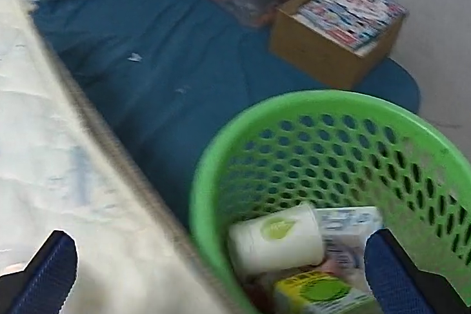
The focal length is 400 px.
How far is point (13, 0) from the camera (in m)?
0.360
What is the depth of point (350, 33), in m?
0.797
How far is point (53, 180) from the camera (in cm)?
23.7
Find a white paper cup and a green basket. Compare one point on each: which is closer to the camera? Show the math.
White paper cup: at (281, 240), depth ~ 35.5 cm
Green basket: at (317, 146), depth ~ 40.7 cm
Compare the depths: 35.5 < 40.7
Answer: white paper cup
